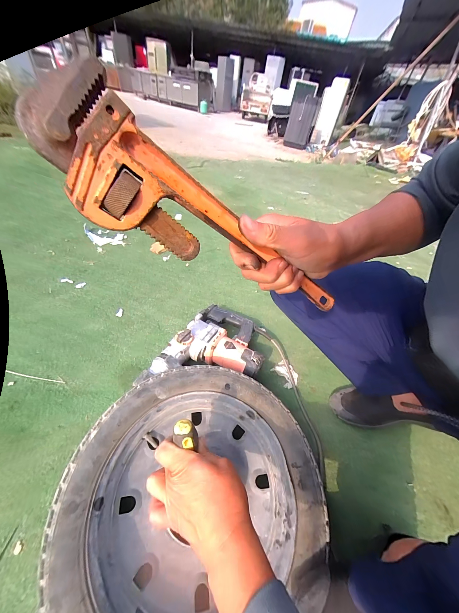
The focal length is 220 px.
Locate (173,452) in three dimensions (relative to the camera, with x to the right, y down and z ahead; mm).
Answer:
(-73, 191, 285)

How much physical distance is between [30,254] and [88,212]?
3.584ft

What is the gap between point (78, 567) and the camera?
29.1cm

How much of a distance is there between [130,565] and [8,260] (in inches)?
43.29

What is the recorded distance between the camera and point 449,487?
1.551ft

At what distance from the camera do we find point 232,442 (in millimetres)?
452

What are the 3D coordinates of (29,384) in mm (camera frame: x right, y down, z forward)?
(-489, 192, 532)

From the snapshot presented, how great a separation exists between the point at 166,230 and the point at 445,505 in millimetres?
744

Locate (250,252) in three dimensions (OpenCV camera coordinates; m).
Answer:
(0.022, -0.058, 0.232)

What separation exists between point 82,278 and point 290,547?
970mm

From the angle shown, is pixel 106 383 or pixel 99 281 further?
pixel 99 281

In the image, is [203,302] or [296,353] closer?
[296,353]

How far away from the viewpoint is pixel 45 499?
401mm

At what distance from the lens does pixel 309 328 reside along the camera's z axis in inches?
20.12

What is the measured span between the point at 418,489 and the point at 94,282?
1117mm

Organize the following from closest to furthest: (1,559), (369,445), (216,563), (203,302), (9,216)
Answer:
(216,563) < (1,559) < (369,445) < (203,302) < (9,216)

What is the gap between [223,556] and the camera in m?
0.214

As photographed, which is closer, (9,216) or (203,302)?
(203,302)

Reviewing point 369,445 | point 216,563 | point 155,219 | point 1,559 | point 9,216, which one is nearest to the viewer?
point 155,219

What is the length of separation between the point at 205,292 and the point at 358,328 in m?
0.568

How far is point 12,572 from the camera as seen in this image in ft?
1.131

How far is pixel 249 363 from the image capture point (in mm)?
558

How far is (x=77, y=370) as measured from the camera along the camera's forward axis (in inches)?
22.62
